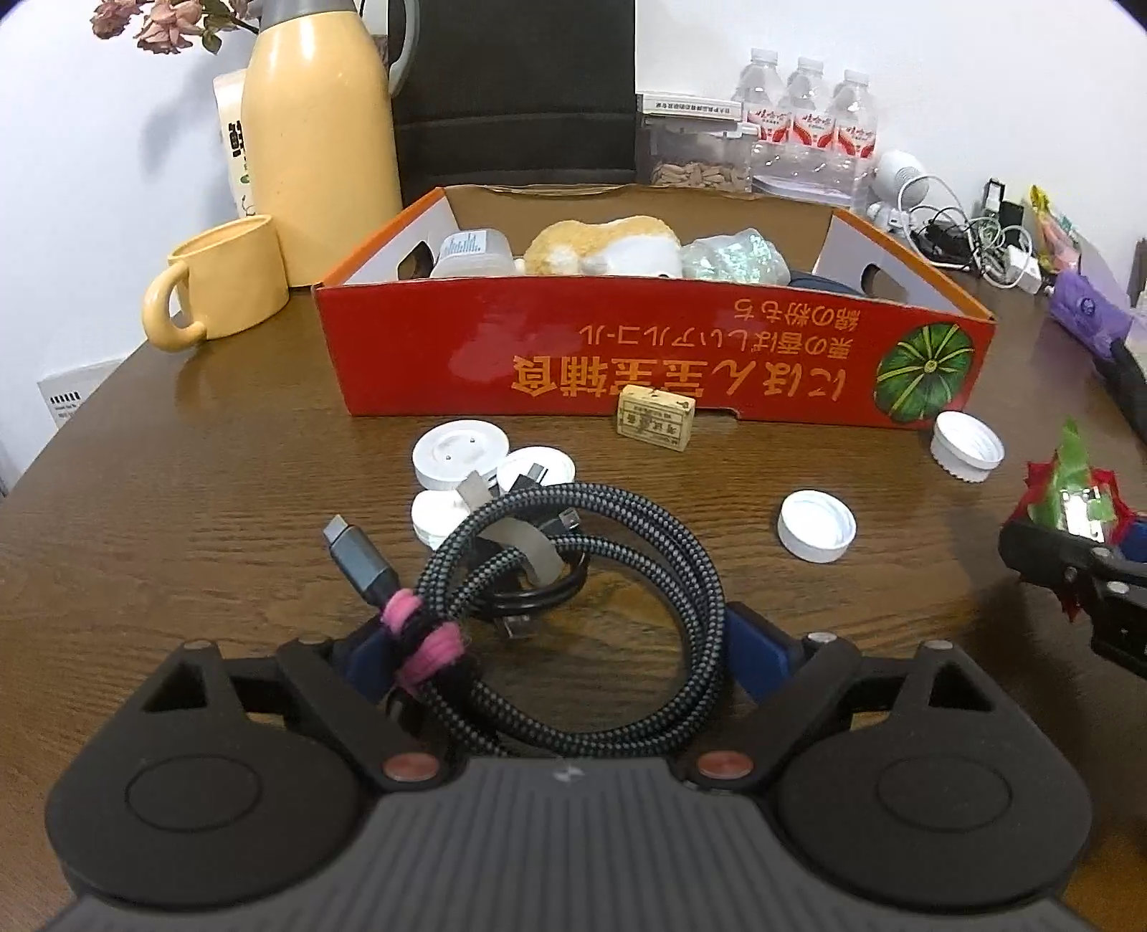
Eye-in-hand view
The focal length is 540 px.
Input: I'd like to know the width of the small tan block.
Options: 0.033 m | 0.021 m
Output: 0.033 m
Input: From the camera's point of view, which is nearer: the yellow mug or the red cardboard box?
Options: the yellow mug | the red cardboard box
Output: the red cardboard box
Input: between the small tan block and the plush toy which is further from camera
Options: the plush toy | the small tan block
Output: the plush toy
